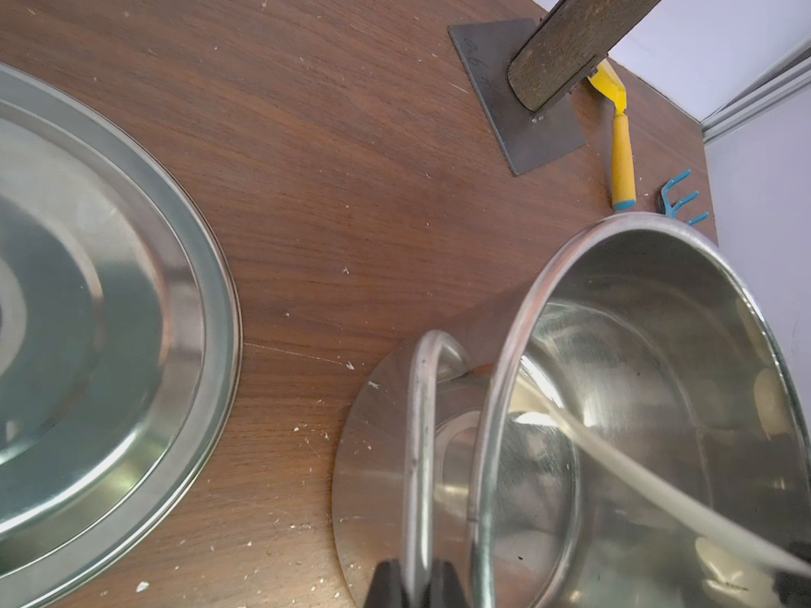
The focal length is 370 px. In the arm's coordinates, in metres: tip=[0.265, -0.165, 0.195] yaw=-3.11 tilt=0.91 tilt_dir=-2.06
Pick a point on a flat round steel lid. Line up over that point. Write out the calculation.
Flat round steel lid: at (56, 343)
Spot straight below the gripper: (268, 502)
Offset right in the image ≈ -0.114 m
Offset up in the image ≈ 0.078 m
Image right, in the arm's axes = (cos(yaw), sin(yaw)) = (cos(-3.11), sin(-3.11)) = (-1.000, -0.032)
Image up, in the arm's axes = (-sin(yaw), cos(yaw)) = (0.032, -1.000)
Move = offset right × image right + offset up × image up = -0.114 × (-1.000, -0.032) + 0.078 × (0.032, -1.000) = (0.116, -0.074) m
Goal = tip + move = (0.265, -0.165) + (0.116, -0.074) = (0.381, -0.239) m
Length of the move = √(0.116² + (-0.074)²) = 0.138 m
Lined up before moving (within 0.02 m)? 0.138 ≥ 0.02, so no
